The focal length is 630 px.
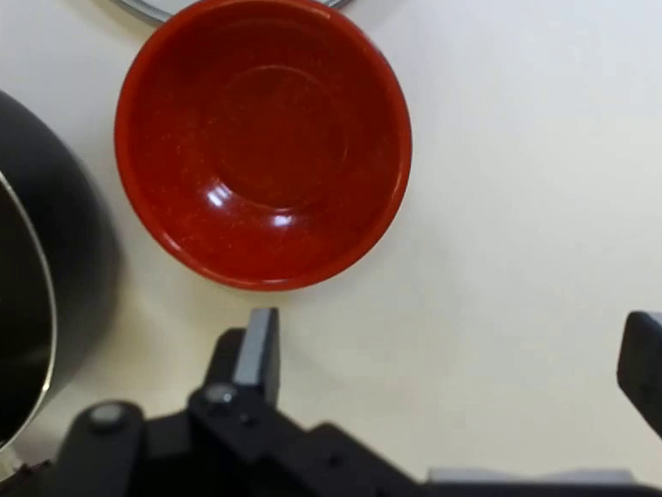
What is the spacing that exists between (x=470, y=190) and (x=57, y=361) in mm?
259

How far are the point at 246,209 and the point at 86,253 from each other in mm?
98

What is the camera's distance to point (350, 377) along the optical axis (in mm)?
431

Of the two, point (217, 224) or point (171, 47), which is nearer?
point (171, 47)

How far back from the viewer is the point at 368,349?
1.393 ft

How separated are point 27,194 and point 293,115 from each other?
6.03 inches

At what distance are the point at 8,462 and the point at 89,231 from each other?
147mm

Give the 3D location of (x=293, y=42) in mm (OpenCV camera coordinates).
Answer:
(-21, -112, 345)

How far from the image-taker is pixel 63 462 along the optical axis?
0.311 ft

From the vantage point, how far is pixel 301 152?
0.384 m

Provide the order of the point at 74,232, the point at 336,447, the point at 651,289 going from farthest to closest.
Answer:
the point at 651,289, the point at 74,232, the point at 336,447

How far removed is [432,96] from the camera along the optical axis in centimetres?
37.7

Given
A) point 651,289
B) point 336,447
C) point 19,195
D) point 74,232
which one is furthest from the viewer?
point 651,289

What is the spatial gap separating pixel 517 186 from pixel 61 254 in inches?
10.50

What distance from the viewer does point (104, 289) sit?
0.407m

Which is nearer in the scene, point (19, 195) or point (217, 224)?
point (19, 195)

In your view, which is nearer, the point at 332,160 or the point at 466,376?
the point at 332,160

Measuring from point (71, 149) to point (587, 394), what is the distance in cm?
37.6

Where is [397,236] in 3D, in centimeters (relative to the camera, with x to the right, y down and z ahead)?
(4.3, -0.8, 40.1)

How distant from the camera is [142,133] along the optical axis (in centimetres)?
34.0

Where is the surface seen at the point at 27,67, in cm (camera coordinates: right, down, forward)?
(-18.9, -11.2, 39.3)

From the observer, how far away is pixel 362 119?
0.356 meters

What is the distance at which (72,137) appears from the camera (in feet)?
1.322
